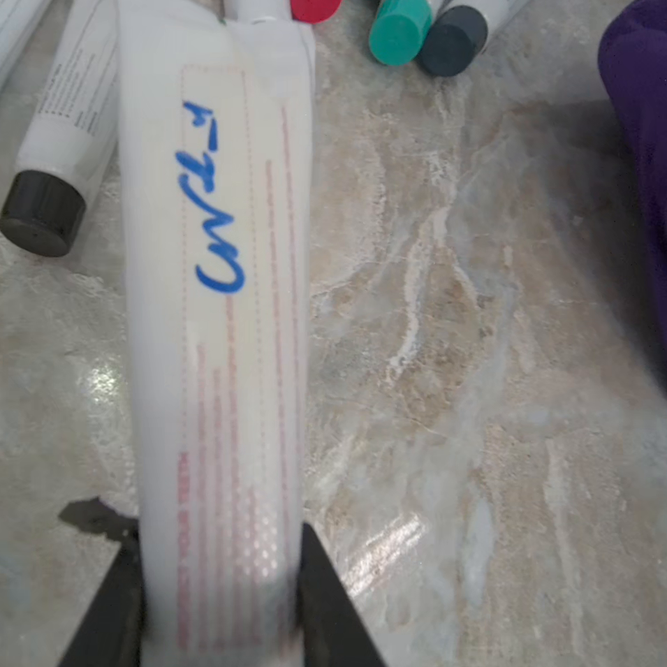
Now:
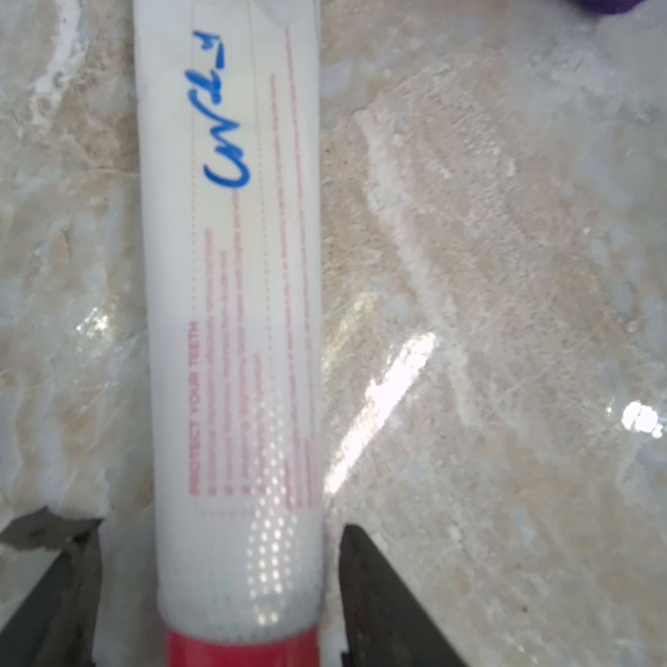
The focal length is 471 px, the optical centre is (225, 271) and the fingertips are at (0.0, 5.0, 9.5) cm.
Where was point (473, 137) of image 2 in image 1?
[605, 479]
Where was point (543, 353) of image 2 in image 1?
[624, 628]
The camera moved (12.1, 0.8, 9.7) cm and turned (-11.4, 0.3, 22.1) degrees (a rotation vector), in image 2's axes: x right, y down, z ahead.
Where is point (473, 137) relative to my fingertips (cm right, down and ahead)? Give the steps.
Same point in image 1: (605, 479)
Lens distortion: small
Corrected for the turn = (605, 479) rotated by (11.4, -0.3, -22.1) degrees = (619, 229)
Shift in x = 619 - 473 = 146 px
Pixels from centre = 619 - 225 = 394 px
Depth = (focal length · move right - pixels from centre · move ahead) / shift = (471 · 12.1 - 394 · 9.7) / 146 = (5699.1 - 3821.8) / 146 = 1877.3 / 146 = 12.9 cm
Right of the camera ≈ 6.8 cm
Down from the camera ≈ -3.4 cm
Offset = (right, down, depth) - fingertips = (6.8, -3.4, 12.9) - (0.0, 5.0, 9.5) = (6.8, -8.4, 3.4) cm
Is that point where the fingertips would close? no
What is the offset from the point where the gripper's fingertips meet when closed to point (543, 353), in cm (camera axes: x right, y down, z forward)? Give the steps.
Same point in image 1: (624, 628)
Lens distortion: small
Corrected for the turn = (624, 628) rotated by (11.4, -0.3, -22.1) degrees = (664, 348)
Shift in x = 664 - 543 = 121 px
Pixels from centre = 664 - 225 = 439 px
Depth = (focal length · move right - pixels from centre · move ahead) / shift = (471 · 12.1 - 439 · 9.7) / 121 = (5699.1 - 4258.3) / 121 = 1440.8 / 121 = 11.9 cm
Right of the camera = (x - centre x) · depth / focal length = (543 - 225) · 11.9 / 471 = 8.0 cm
Down from the camera = (y - centre y) · depth / focal length = (353 - 271) · 11.9 / 471 = 2.1 cm
Offset = (right, down, depth) - fingertips = (8.0, 2.1, 11.9) - (0.0, 5.0, 9.5) = (8.0, -2.9, 2.4) cm
Is that point where the fingertips would close? no
